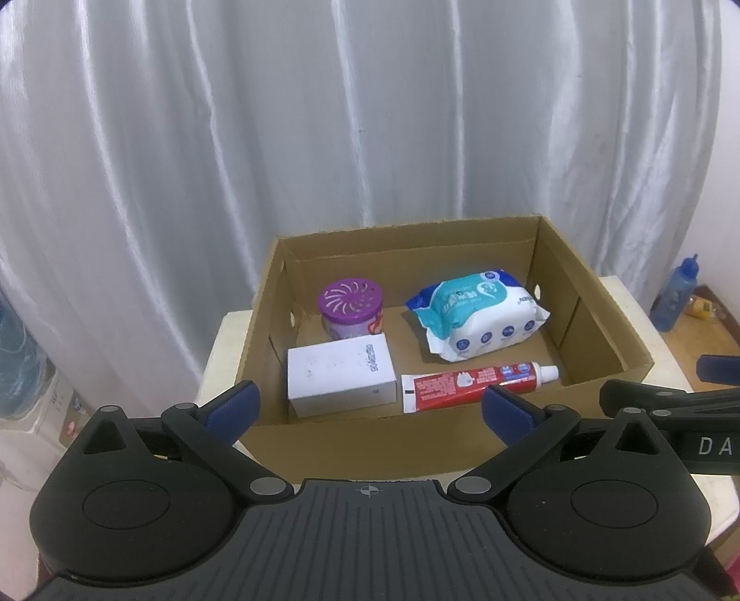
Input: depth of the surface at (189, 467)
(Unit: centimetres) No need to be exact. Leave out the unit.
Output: 6
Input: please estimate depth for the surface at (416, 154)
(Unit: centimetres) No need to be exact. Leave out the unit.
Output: 40
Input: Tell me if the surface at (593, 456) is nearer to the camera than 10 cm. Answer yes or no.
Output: Yes
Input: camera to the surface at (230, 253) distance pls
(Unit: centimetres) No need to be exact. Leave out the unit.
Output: 48
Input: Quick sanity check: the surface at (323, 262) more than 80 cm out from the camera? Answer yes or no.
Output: No
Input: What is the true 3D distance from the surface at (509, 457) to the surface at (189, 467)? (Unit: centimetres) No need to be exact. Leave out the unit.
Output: 7
